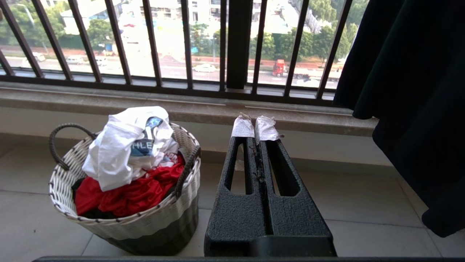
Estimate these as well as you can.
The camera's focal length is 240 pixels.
> the spot where the white garment at x=112, y=166 is: what camera-relative move (left/right, up/down, forward/back) gets the laundry basket at x=152, y=233 there? Answer in metres.
left by 0.051 m, up by 0.180 m and back by 0.098 m
> Hey, the place where the laundry basket at x=152, y=233 is: how would the red cloth at x=131, y=198 have to move to get there, in the camera's left/right, up/down and forward/back? Answer in metres.
right by 0.025 m, down by 0.104 m and forward by 0.064 m
> Hey, can you tell me if the white garment at x=112, y=166 is narrower than 0.1 m?
no
